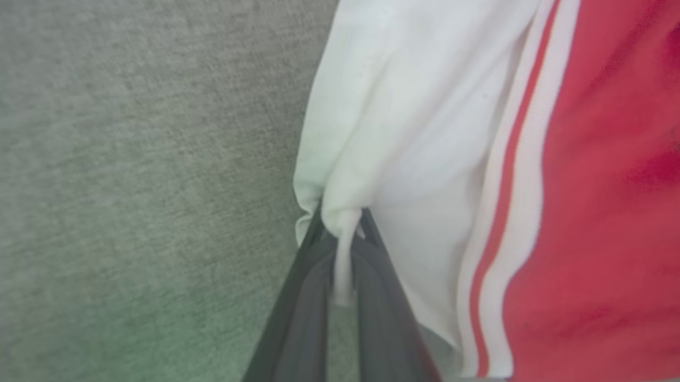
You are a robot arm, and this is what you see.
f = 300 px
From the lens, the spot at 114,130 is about 80 mm away.
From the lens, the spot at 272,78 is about 82 mm away.
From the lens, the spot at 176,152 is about 83 mm away.
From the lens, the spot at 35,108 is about 77 mm away.
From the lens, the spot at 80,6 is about 74 mm away.
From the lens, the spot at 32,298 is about 86 mm away.
